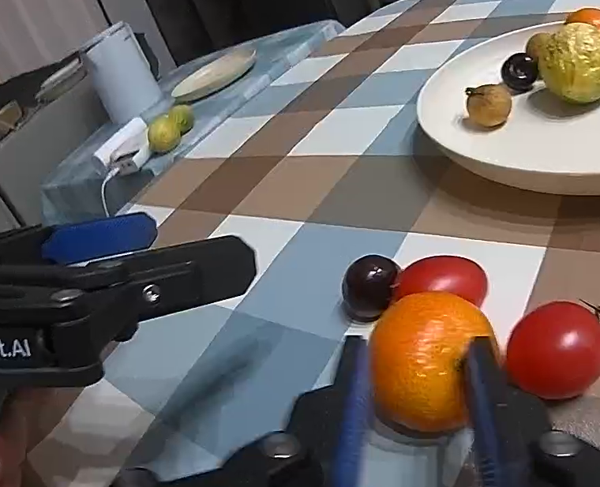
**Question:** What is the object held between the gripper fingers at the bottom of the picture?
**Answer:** An orange citrus fruit

**Question:** For this image, determine the depth of the spot at (376, 50). Use m. Leave out the unit.
**Answer:** 0.495

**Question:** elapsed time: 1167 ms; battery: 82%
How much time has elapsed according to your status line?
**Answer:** 1167 ms

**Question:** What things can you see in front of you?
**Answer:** There are robot grippers, an orange citrus fruit, red tomatoes, small dark round fruits, a white plate with fruit on it, a checkered tablecloth, and a side table with a white container, a dish, a power strip and two yellow-green fruits.

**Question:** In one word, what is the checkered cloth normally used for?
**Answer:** Covering

**Question:** What is the depth value of the dark plum at (370, 286), in m? Leave out the unit.
**Answer:** 0.193

